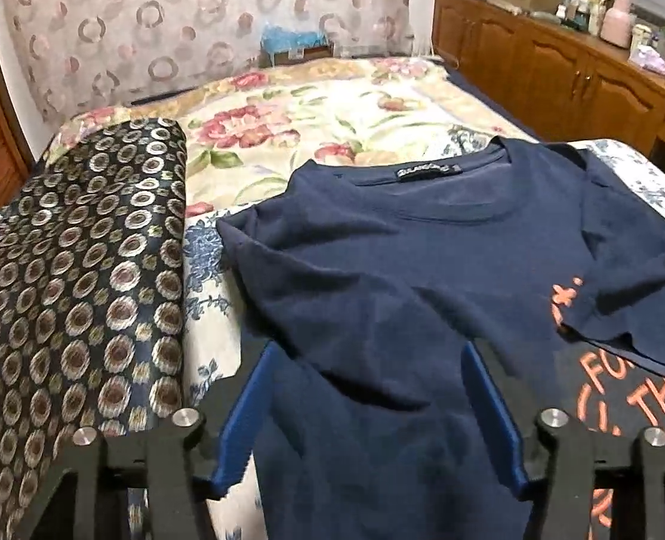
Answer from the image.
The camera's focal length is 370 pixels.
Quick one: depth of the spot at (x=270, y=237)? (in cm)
Approx. 24.2 centimetres.
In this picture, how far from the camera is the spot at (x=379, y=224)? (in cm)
Approx. 25.6 centimetres.
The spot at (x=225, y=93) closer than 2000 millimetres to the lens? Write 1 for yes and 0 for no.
1
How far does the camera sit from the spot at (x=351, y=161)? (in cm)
Approx. 77.3 centimetres.
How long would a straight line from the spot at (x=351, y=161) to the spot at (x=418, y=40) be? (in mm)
Approx. 1643 millimetres.
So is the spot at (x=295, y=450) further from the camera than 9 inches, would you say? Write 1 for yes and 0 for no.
0
